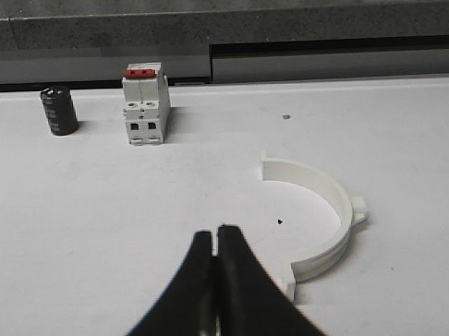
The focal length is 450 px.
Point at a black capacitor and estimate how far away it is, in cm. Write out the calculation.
Location: (56, 100)
Edges: (53, 86), (65, 134)
Size in the image = √((65 - 53)² + (134 - 86)²) = 49 px
Actual size ≈ 5.2 cm
Distance = focal length × actual size / size in the image = 450 × 5.2 / 49 = 47.8 cm
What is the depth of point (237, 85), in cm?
57.1
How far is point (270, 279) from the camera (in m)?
0.09
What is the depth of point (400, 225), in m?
0.35
